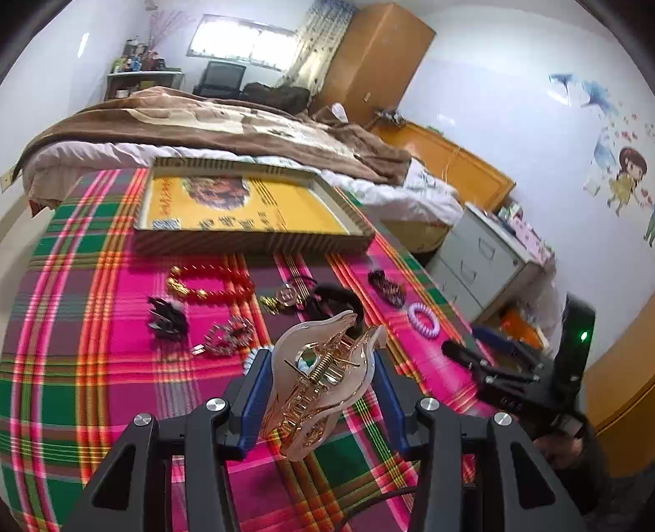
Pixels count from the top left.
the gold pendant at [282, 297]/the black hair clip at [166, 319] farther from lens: The gold pendant
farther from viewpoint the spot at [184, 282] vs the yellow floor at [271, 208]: The yellow floor at [271, 208]
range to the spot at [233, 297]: 9.0 in
